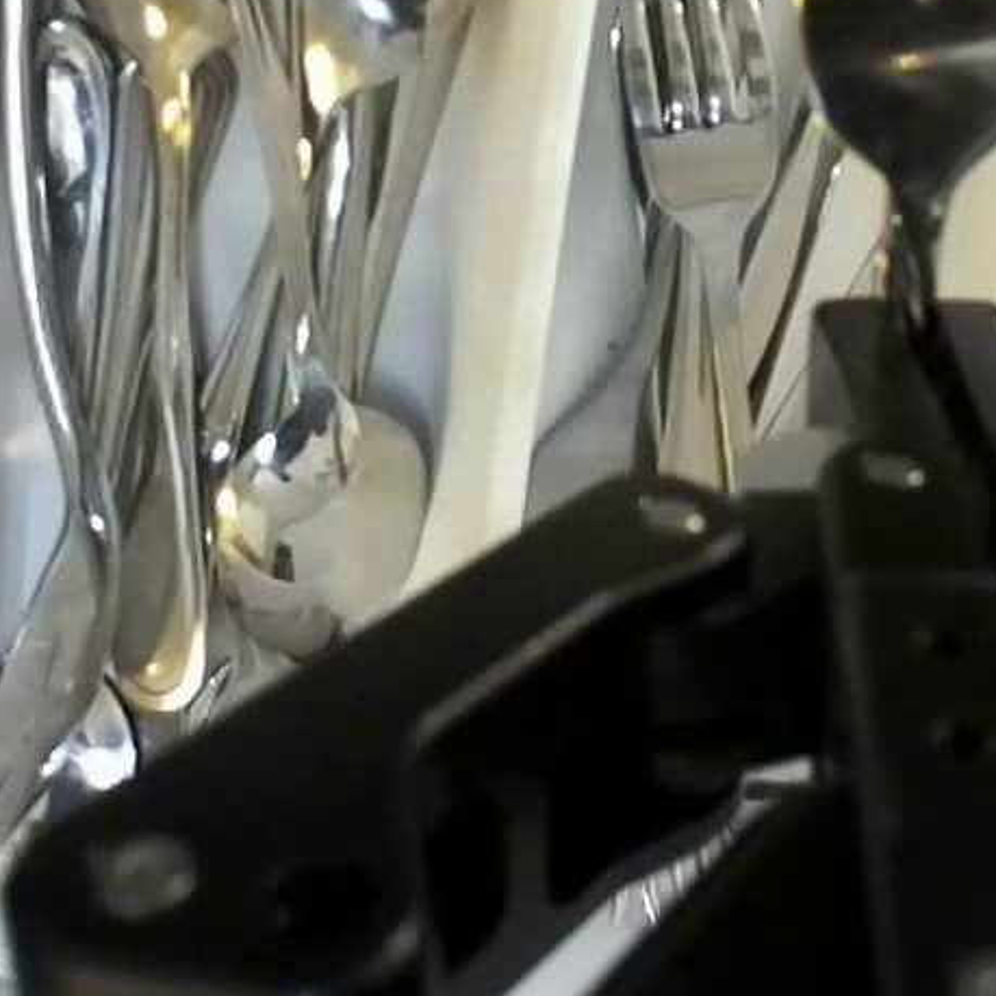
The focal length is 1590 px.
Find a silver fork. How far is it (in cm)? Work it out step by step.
Position in the image: (686, 3)
Opposite edges: (644, 178), (776, 166)
Size in the image = √((776 - 644)² + (178 - 166)²) = 133 px
Physical size ≈ 2.5 cm
Depth = focal length · physical size / size in the image = 1590 · 2.5 / 133 = 29.9 cm
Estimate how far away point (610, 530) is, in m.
0.118
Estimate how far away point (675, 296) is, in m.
0.291
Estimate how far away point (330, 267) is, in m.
0.272
